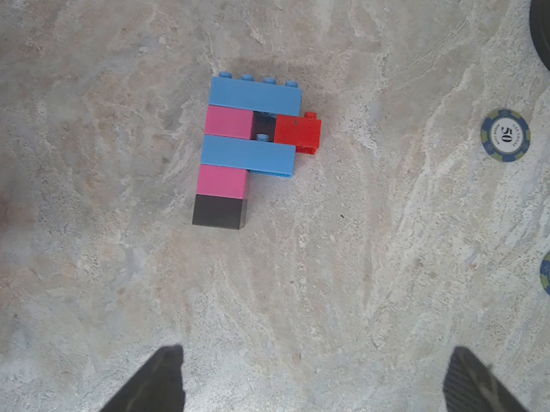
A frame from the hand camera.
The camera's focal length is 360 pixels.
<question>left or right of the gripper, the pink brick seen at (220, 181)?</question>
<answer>It's left for the pink brick seen at (220, 181).</answer>
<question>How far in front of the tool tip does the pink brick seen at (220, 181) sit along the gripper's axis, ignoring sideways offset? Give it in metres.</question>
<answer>0.150 metres in the pointing direction.</answer>
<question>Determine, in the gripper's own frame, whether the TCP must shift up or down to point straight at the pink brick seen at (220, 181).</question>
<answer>It's down.</answer>
